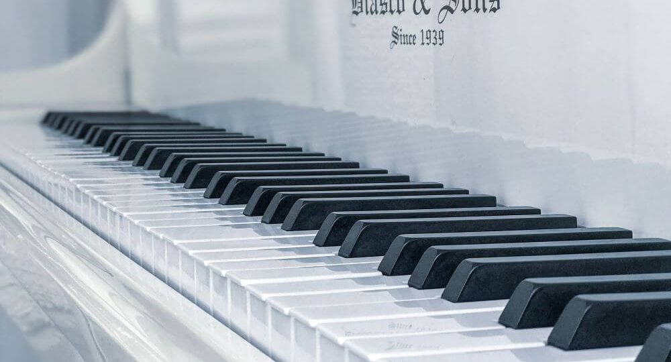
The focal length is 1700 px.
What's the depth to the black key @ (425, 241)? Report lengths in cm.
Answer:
56.6 centimeters
